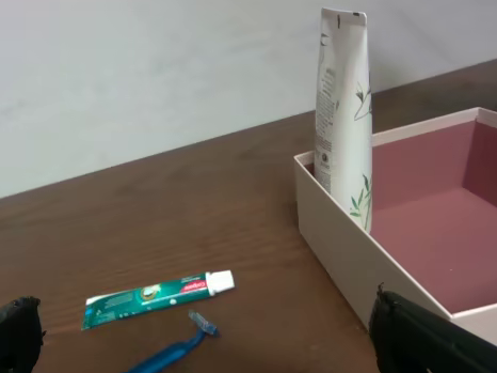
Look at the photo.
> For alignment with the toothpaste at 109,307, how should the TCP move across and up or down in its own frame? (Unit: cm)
Left: 8.3 centimetres and down: 16.9 centimetres
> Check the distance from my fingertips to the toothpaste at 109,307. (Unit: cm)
About 25.4 centimetres
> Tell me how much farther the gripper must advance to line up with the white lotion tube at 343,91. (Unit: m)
About 0.170 metres
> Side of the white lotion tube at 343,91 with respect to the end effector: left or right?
Right
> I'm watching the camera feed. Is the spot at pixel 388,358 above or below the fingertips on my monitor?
Below
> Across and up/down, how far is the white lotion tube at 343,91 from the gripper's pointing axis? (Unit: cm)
Right: 9.9 centimetres and up: 2.8 centimetres
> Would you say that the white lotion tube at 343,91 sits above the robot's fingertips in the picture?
Yes
